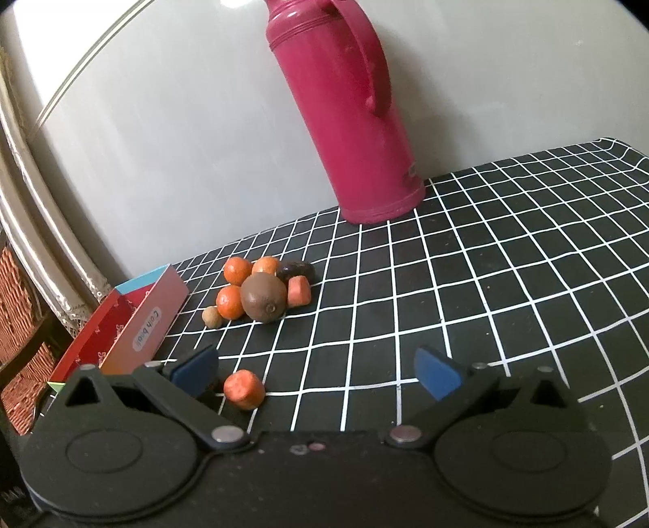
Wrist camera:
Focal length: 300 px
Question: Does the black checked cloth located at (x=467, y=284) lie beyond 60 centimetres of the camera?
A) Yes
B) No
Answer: B

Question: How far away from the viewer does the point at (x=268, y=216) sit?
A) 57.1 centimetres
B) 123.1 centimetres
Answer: A

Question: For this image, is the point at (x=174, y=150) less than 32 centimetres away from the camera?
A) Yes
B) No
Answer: B

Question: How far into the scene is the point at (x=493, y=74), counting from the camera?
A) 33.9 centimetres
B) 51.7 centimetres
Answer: A

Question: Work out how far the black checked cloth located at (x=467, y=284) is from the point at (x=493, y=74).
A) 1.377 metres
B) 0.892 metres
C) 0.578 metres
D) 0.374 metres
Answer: D

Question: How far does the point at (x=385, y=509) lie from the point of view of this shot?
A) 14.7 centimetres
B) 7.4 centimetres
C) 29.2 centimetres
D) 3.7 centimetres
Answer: D

